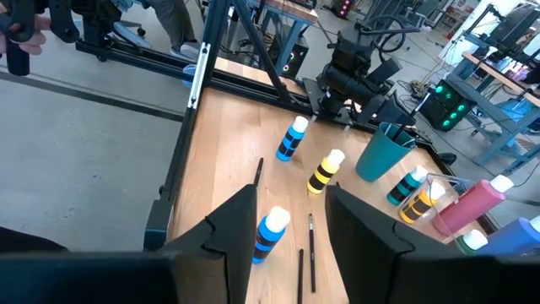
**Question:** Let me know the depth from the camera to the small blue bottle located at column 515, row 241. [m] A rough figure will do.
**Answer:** 0.47 m

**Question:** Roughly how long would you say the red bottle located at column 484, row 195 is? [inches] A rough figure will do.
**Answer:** 6 in

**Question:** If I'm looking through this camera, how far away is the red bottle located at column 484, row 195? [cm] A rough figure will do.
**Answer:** 52 cm

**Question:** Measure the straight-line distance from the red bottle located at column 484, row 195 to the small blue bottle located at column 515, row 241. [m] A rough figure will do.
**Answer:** 0.09 m

